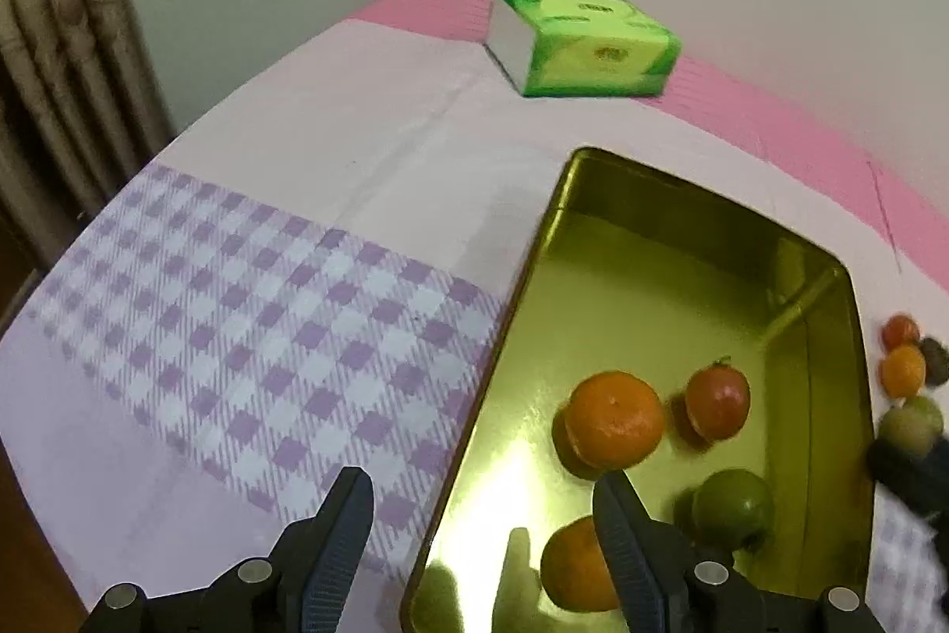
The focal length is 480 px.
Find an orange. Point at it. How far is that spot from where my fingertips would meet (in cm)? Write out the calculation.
Where the fingertips would meet: pixel (478, 475), depth ≈ 13.1 cm
Orange: pixel (614, 416), depth ≈ 18.1 cm
Forward = object depth - fingertip depth = 18.1 - 13.1 = 5.0 cm
Right of the fingertips ≈ 5.3 cm
Down from the fingertips ≈ -0.9 cm
Total distance = √(forward² + right² + down²) = √(5.0² + 5.3² + (-0.9)²) = 7.3 cm
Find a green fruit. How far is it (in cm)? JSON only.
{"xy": [731, 511], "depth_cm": 16.7}
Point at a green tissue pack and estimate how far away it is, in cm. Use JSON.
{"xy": [557, 43], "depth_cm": 29.7}
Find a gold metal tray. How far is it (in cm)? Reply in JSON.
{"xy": [649, 275], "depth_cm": 25.8}
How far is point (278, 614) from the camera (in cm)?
6.7
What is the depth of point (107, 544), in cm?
15.7
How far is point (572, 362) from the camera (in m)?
0.23
